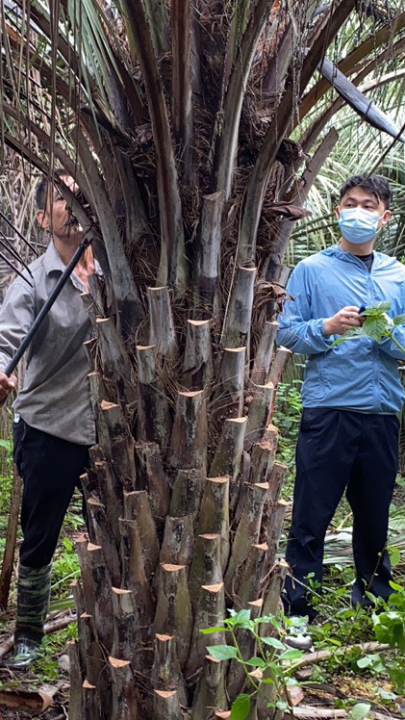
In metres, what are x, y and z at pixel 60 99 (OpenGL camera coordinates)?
(-0.32, 0.59, -2.30)

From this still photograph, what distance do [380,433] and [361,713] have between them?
82.6 inches

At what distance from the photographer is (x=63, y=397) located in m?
3.38

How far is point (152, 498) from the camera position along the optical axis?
2.52 metres

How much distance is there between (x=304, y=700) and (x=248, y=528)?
3.11 ft

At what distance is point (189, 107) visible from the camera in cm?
240

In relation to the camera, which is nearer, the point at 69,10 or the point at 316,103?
the point at 69,10

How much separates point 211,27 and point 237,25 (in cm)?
19

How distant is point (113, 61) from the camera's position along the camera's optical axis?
2.41 meters

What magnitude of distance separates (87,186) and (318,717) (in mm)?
1736

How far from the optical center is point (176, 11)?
7.18 feet

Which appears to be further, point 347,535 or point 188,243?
point 347,535

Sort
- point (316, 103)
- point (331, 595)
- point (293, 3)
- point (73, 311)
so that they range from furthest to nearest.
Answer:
point (331, 595) > point (73, 311) > point (316, 103) > point (293, 3)

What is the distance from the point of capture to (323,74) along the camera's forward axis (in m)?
2.49

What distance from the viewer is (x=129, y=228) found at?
253 cm

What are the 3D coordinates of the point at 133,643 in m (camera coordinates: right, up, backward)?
(-0.17, -0.69, -2.53)

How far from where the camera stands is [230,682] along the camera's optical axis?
2.57 metres

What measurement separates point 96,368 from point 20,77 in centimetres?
108

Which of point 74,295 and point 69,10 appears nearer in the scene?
point 69,10

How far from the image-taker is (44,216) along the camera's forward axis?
362 centimetres

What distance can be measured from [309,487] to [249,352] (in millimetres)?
1272

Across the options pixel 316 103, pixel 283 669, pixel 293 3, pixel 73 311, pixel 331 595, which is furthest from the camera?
pixel 331 595

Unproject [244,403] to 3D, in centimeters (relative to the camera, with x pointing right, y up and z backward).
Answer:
(11, -11, -262)
